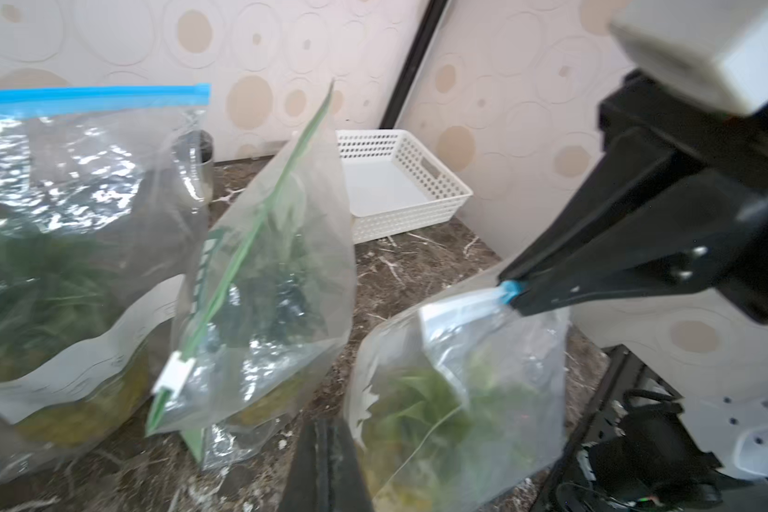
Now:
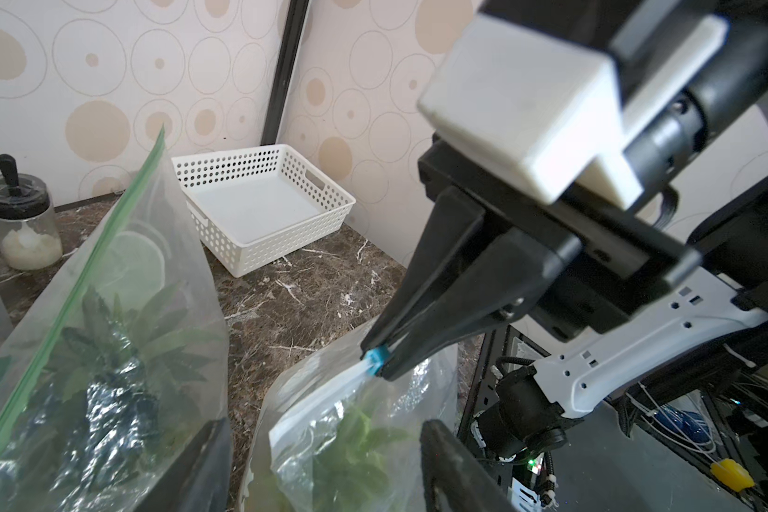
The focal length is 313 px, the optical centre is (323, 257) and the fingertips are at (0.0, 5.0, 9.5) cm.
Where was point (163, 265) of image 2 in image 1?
[306, 206]
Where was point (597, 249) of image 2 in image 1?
out of view
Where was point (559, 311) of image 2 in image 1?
[762, 285]
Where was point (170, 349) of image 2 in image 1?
[316, 265]
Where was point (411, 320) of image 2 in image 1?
[556, 258]
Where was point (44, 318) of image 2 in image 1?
[252, 204]
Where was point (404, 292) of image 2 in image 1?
[557, 228]
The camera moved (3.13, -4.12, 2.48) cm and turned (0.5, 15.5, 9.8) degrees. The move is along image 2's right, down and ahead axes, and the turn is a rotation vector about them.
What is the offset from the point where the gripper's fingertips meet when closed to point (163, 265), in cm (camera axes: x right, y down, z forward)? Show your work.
Same point in image 1: (306, 206)
Lens distortion: small, but non-square pixels can throw off triangulation
Depth ≈ 20.4 cm
Right of the camera = (x - centre x) × depth / focal length = (163 - 323) × 20.4 / 313 = -10.4 cm
Down from the camera = (y - centre y) × depth / focal length = (265 - 257) × 20.4 / 313 = 0.5 cm
From the fingertips = (right, down, depth) - fingertips = (-10.4, 0.5, 20.4) - (0.0, 5.0, 9.5) = (-10.4, -4.5, 10.9) cm
If I closed now, would that point be between the fingertips? no
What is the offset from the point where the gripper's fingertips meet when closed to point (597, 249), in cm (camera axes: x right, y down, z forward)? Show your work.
Same point in image 1: out of view, so can't triangulate
Depth ≈ 11.3 cm
Right of the camera = (x - centre x) × depth / focal length = (597 - 323) × 11.3 / 313 = 9.9 cm
Down from the camera = (y - centre y) × depth / focal length = (249 - 257) × 11.3 / 313 = -0.3 cm
From the fingertips = (right, down, depth) - fingertips = (9.9, -0.3, 11.3) - (0.0, 5.0, 9.5) = (9.9, -5.3, 1.8) cm
If I closed now, would that point be between the fingertips? no
